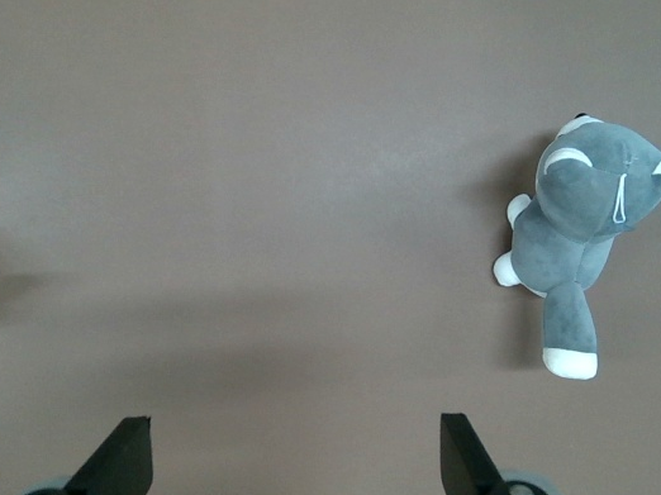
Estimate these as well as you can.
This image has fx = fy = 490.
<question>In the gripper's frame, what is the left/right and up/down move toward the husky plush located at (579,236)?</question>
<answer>right by 26.6 cm, up by 2.9 cm</answer>
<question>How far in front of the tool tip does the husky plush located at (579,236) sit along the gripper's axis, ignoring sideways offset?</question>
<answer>about 32.9 cm</answer>
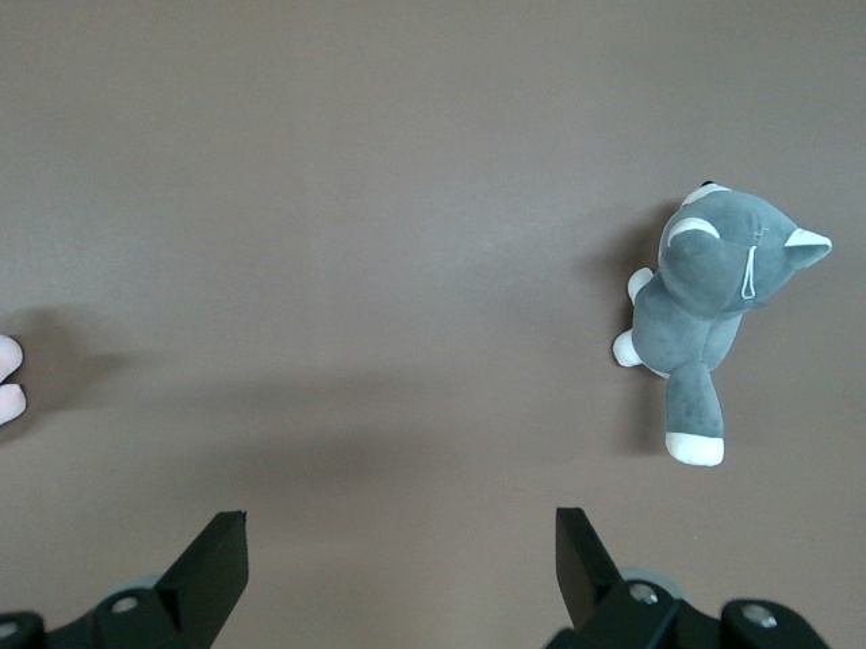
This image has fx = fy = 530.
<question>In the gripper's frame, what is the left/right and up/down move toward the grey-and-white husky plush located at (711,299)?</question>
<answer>right by 26.3 cm, up by 4.8 cm</answer>
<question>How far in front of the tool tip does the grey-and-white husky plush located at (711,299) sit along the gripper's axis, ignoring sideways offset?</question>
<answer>about 31.4 cm</answer>
